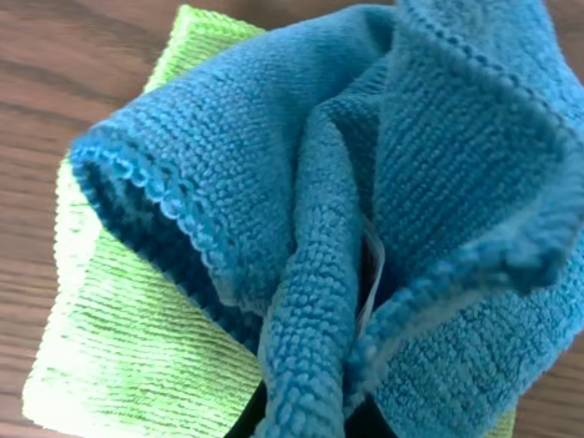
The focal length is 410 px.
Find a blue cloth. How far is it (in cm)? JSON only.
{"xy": [401, 114], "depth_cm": 9.4}
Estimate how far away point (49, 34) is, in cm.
15.2
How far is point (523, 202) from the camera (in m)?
0.087
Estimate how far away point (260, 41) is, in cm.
10.7
